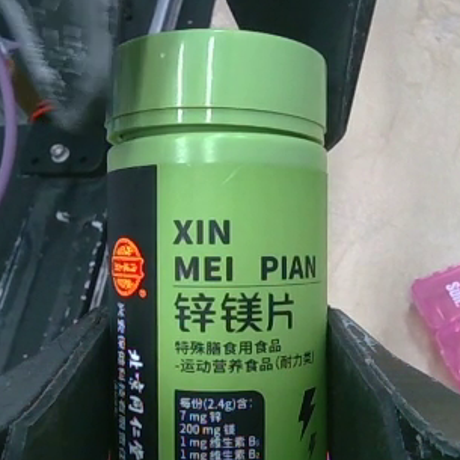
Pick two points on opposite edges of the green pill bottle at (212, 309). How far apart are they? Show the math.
Physical size ~ 4.4 cm
Edge pixels: (110, 309), (326, 309)
Apparent size = 326 - 110 = 216 px
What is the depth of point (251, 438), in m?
0.111
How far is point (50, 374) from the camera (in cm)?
9.9
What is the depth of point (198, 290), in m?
0.110
